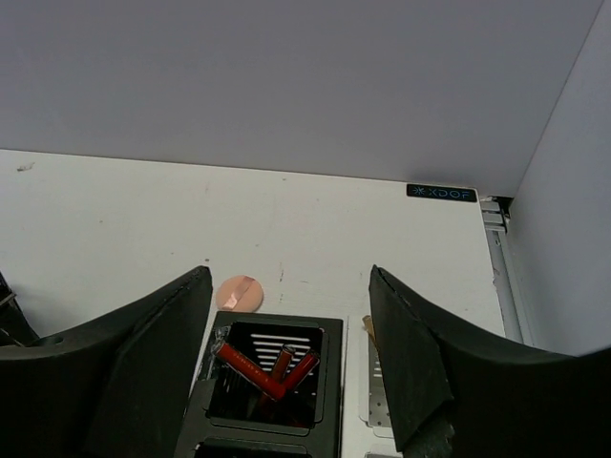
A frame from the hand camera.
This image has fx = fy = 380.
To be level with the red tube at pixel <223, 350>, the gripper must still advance 1.1 inches.
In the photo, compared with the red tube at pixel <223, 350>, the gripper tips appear higher.
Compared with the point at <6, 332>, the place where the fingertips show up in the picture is higher.
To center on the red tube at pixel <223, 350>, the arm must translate left.
